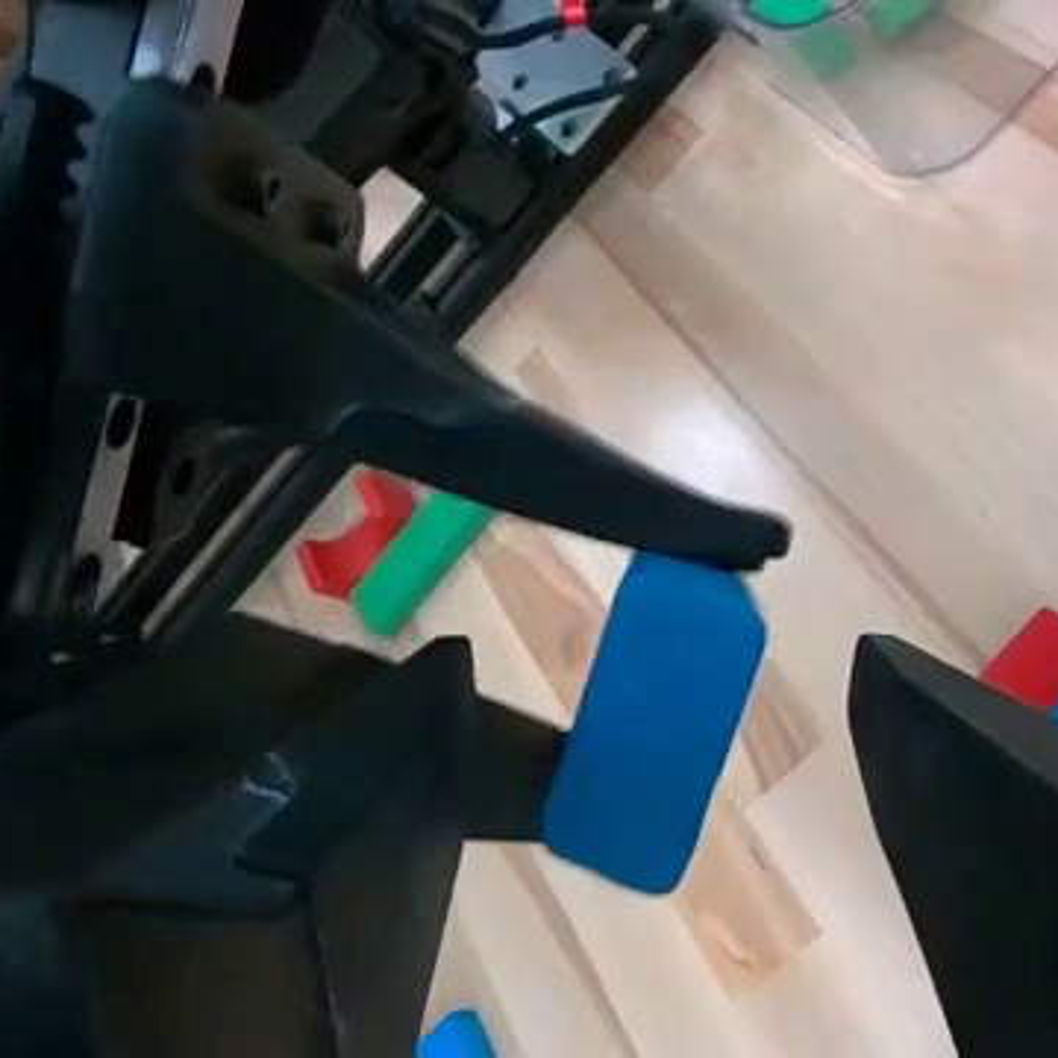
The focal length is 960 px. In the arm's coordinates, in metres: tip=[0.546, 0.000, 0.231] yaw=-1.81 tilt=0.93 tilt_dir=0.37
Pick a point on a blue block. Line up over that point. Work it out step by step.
Blue block: at (680, 642)
Where the gripper would land: (687, 683)
Gap right in the image ≈ 0.008 m
Gap up in the image ≈ 0.001 m
Image right, in the arm's axes = (cos(yaw), sin(yaw)) = (cos(-1.81), sin(-1.81)) = (-0.237, -0.972)
Image up, in the arm's axes = (-sin(yaw), cos(yaw)) = (0.972, -0.237)
Move = gap right × image right + gap up × image up = 0.008 × (-0.237, -0.972) + 0.001 × (0.972, -0.237) = (-0.001, -0.008) m
Target = tip + move = (0.546, 0.000) + (-0.001, -0.008) = (0.545, -0.008) m
Distance to move = √((-0.001)² + (-0.008)²) = 0.008 m
Lined up to begin with (within 0.02 m)? 0.008 < 0.02, so yes
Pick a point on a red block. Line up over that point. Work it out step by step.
Red block: at (1053, 662)
Where the gripper would land: (687, 683)
Gap right in the image ≈ -0.005 m (as if seen from straight overhead; perspective puts the point's pixel right of the landing spot)
Gap up in the image ≈ 0.041 m
Image right, in the arm's axes = (cos(yaw), sin(yaw)) = (cos(-1.81), sin(-1.81)) = (-0.237, -0.972)
Image up, in the arm's axes = (-sin(yaw), cos(yaw)) = (0.972, -0.237)
Move = gap right × image right + gap up × image up = -0.005 × (-0.237, -0.972) + 0.041 × (0.972, -0.237) = (0.041, -0.005) m
Target = tip + move = (0.546, 0.000) + (0.041, -0.005) = (0.587, -0.005) m
Distance to move = √(0.041² + (-0.005)²) = 0.041 m
Lined up to begin with (within 0.02 m)? 0.041 ≥ 0.02, so no
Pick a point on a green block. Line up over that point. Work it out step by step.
Green block: at (439, 533)
Where the gripper would land: (687, 683)
Gap right in the image ≈ -0.261 m
Gap up in the image ≈ 0.133 m
Image right, in the arm's axes = (cos(yaw), sin(yaw)) = (cos(-1.81), sin(-1.81)) = (-0.237, -0.972)
Image up, in the arm's axes = (-sin(yaw), cos(yaw)) = (0.972, -0.237)
Move = gap right × image right + gap up × image up = -0.261 × (-0.237, -0.972) + 0.133 × (0.972, -0.237) = (0.191, 0.222) m
Target = tip + move = (0.546, 0.000) + (0.191, 0.222) = (0.737, 0.222) m
Distance to move = √(0.191² + 0.222²) = 0.293 m
Lined up to begin with (within 0.02 m)? 0.293 ≥ 0.02, so no
